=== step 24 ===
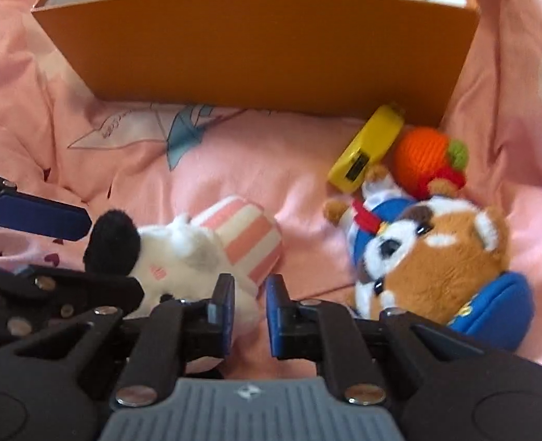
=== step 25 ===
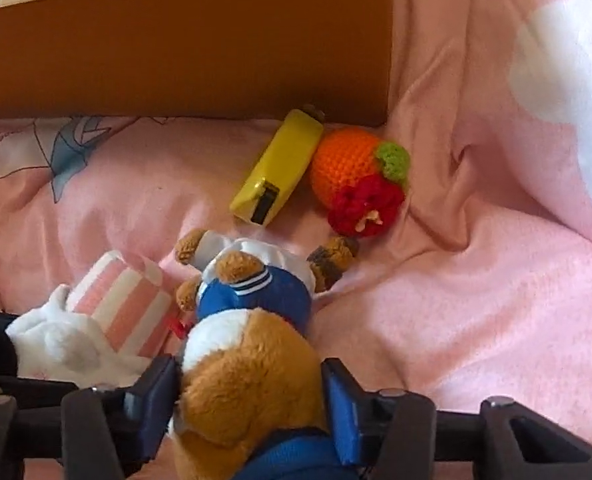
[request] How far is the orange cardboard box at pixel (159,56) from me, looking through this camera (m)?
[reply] 0.227
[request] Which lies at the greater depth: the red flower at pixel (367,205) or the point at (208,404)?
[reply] red flower at pixel (367,205)
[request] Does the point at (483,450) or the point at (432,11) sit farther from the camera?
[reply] point at (432,11)
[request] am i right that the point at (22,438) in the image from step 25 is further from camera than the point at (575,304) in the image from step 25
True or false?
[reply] False
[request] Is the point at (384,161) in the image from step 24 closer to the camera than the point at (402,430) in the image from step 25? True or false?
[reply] False
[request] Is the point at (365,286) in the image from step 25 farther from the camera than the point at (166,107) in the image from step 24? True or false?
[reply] False
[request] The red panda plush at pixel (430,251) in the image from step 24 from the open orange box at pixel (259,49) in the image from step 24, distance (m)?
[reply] 0.162
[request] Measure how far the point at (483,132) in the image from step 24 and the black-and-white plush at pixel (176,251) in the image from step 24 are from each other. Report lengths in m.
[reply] 0.221
